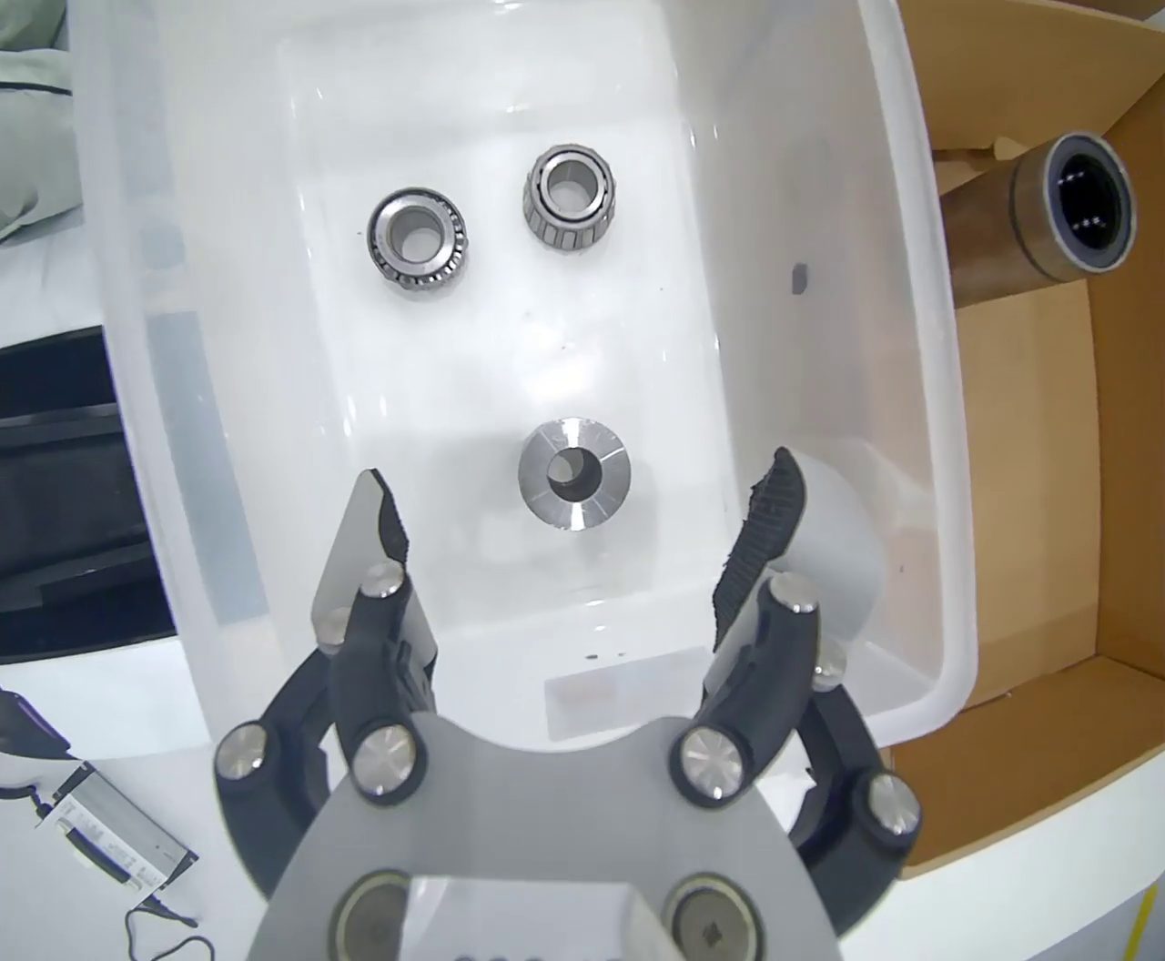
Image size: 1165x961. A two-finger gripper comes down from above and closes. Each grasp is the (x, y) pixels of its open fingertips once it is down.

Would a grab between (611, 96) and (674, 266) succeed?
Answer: No

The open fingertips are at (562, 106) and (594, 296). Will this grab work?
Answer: Yes

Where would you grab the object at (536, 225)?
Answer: [[498, 189], [639, 216]]

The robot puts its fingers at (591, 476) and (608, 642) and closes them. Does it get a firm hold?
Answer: No

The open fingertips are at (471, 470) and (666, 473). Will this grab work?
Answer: Yes

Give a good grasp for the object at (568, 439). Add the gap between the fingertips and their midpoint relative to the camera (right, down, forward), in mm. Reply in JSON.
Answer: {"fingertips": [[505, 511], [634, 425]], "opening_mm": 66, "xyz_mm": [1, 2, 187]}

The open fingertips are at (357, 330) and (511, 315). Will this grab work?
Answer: No

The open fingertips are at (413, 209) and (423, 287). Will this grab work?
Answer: No

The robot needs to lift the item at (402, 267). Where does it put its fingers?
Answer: [[362, 288], [485, 208]]

